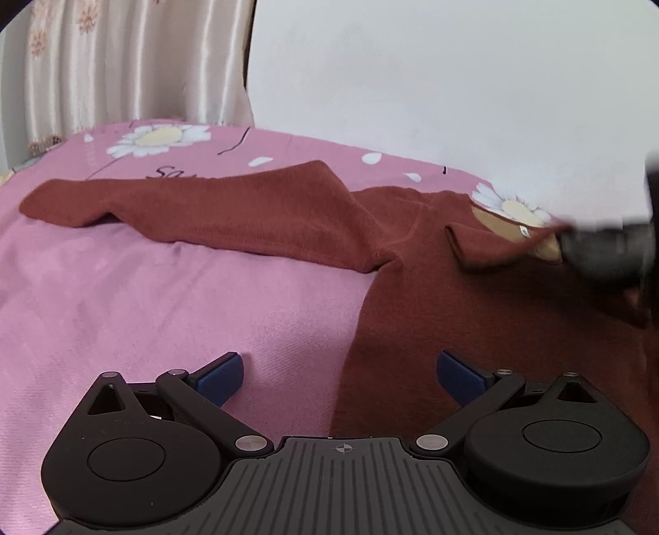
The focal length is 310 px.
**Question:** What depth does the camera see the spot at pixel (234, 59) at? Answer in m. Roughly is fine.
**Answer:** 0.38 m

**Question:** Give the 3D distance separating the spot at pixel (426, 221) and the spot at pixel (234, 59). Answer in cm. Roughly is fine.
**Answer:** 40 cm

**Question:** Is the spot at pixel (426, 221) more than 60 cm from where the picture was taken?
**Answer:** Nope

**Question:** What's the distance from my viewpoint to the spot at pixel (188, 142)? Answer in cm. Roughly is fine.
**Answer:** 40 cm

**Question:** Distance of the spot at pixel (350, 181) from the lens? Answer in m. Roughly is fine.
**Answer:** 0.36 m

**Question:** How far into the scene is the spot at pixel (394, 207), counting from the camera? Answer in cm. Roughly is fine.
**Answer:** 31 cm

